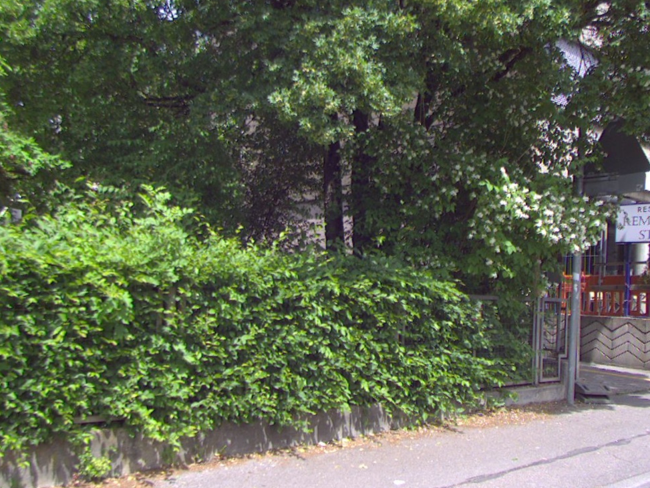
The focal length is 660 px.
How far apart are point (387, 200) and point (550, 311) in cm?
232

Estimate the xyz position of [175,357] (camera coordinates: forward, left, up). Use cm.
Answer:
(463, 106, -77)

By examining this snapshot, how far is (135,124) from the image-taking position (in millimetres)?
7124

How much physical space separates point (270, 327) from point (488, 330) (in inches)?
105

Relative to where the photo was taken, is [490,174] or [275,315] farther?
[490,174]

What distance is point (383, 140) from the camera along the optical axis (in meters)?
7.33

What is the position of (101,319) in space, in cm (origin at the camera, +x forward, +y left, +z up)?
(430, 147, -48)

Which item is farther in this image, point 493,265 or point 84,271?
point 493,265

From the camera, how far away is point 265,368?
5.04 m

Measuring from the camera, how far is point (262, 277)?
507 cm

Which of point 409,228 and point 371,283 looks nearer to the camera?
point 371,283

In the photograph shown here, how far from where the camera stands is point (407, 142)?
6.93 metres

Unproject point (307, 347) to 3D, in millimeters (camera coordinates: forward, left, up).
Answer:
(5314, 140, -804)

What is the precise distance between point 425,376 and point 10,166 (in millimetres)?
4825

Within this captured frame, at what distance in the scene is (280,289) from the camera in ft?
16.8

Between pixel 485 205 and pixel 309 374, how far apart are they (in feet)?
8.52

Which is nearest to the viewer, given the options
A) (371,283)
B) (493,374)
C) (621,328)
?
(371,283)

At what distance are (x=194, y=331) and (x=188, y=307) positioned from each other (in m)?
0.18

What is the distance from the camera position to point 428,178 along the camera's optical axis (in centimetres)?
726

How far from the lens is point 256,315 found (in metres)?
5.14

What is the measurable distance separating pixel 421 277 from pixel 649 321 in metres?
7.39

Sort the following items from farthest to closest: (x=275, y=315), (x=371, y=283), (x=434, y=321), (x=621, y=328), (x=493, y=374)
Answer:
(x=621, y=328) > (x=493, y=374) > (x=434, y=321) > (x=371, y=283) > (x=275, y=315)

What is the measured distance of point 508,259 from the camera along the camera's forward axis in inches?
284
